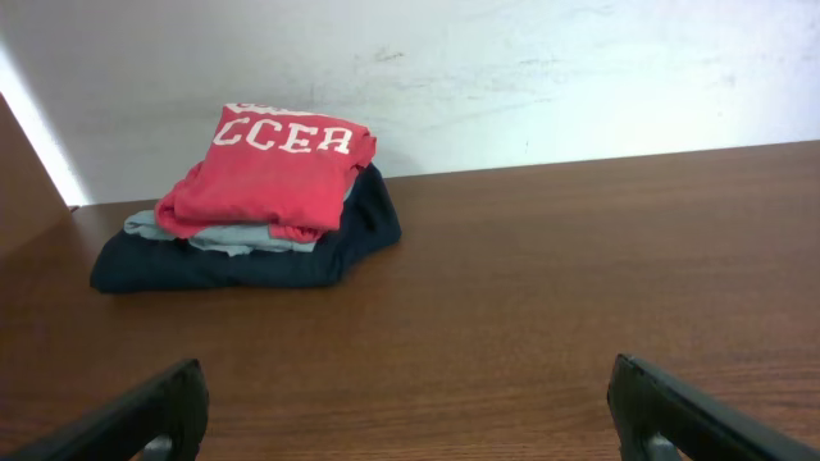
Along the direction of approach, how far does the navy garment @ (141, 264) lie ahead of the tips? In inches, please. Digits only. 11.1
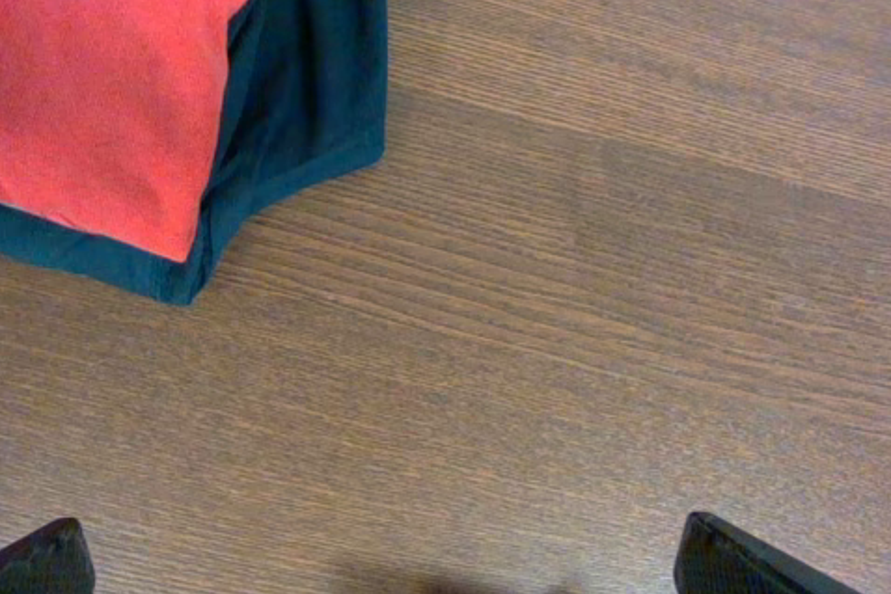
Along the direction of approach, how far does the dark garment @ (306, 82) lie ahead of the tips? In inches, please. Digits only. 8.0
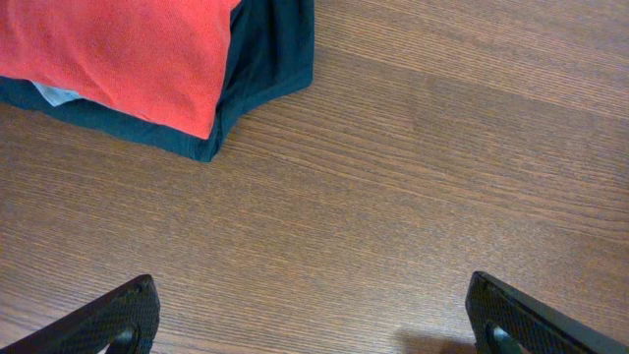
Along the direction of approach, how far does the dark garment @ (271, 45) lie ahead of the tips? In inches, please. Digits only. 7.9
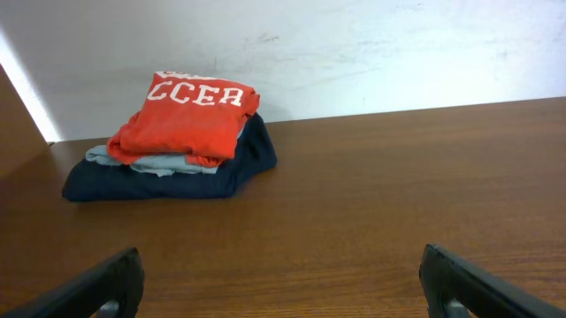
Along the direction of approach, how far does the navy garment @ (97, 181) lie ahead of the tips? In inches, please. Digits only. 11.1
